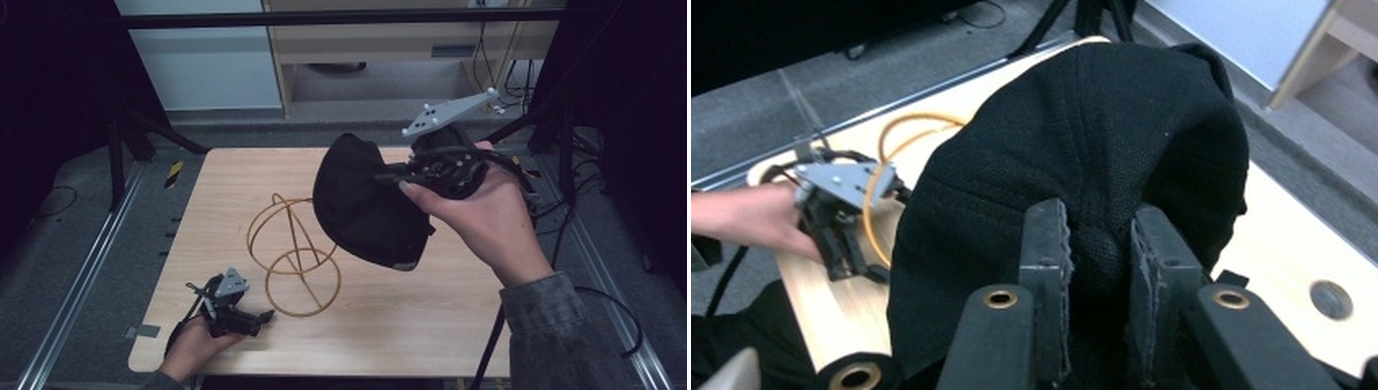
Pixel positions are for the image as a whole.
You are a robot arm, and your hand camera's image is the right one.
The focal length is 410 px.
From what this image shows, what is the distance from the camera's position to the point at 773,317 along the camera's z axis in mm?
514

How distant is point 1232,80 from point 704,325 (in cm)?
173.5

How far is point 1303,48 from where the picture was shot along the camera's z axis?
135.0 centimetres

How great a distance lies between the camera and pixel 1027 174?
12.0 cm

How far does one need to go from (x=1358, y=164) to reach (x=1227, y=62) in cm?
60.5

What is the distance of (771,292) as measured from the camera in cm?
55.0

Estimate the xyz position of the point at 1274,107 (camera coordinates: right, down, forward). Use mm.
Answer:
(928, -338, 1552)

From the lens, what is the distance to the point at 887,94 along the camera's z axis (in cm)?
153.2

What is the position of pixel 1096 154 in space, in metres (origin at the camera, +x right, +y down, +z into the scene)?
(0.017, -0.011, 0.115)

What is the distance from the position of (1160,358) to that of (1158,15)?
1963 mm

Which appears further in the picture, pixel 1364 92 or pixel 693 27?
pixel 1364 92

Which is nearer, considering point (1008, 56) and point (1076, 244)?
point (1076, 244)

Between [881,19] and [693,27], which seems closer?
[693,27]

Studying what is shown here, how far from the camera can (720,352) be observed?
0.501 metres

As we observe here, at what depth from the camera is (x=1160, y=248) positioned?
0.083 meters

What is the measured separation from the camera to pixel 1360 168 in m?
1.388

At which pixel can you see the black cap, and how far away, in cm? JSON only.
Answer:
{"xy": [1100, 160], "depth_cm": 11.3}

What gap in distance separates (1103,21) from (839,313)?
1.701 metres
